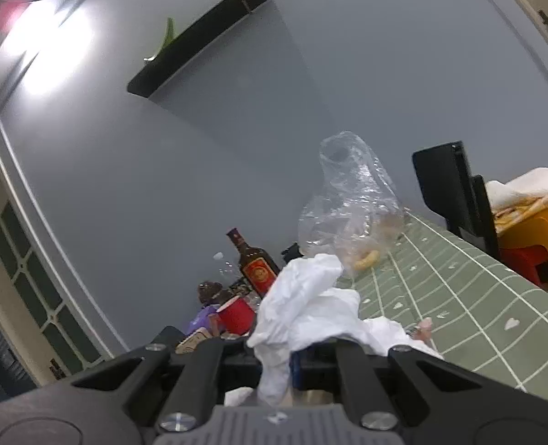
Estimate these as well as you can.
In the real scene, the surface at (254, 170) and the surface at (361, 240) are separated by 0.544 m, point to point.
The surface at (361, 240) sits 0.659 m from the camera.
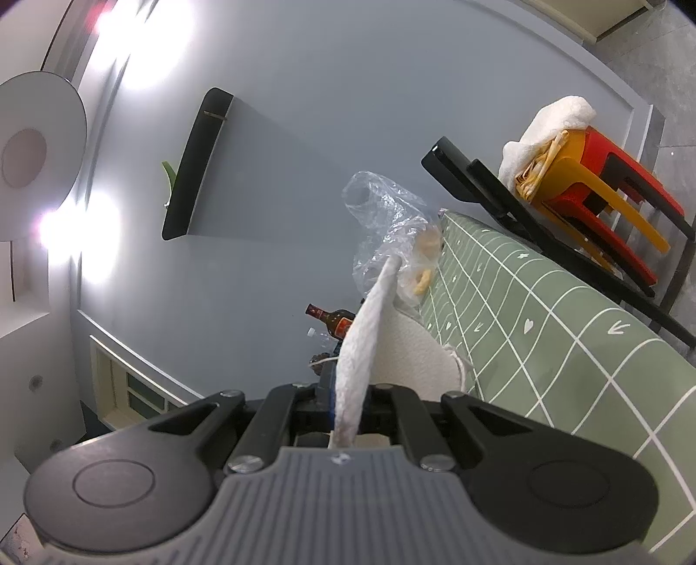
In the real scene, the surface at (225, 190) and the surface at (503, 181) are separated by 0.936 m, point to point.
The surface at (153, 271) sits 1.262 m from the camera.
